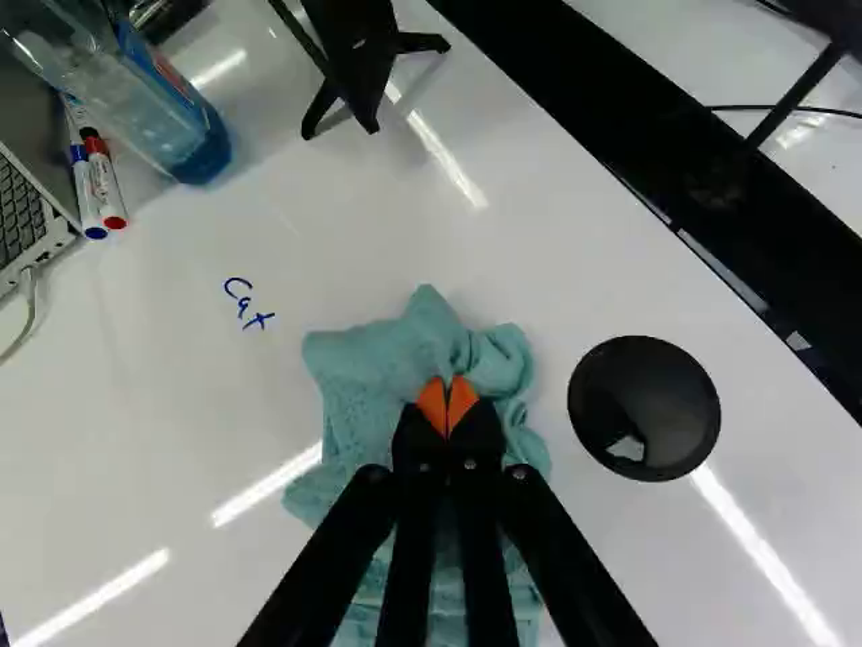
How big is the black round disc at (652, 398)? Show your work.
Real size ≈ 8.9 cm
Opposite edges: (594, 457), (694, 358)
Apparent size = √((694 − 594)² + (457 − 358)²) = 141 px
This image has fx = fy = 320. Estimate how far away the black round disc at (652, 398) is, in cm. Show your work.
Depth = focal length × real size / apparent size = 320 × 8.9 / 141 = 20.2 cm
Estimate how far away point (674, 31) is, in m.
0.251
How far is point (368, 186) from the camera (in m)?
0.268
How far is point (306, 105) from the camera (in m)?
0.298
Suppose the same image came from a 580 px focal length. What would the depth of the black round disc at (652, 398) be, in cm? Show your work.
Depth = focal length × real size / apparent size = 580 × 8.9 / 141 = 36.6 cm
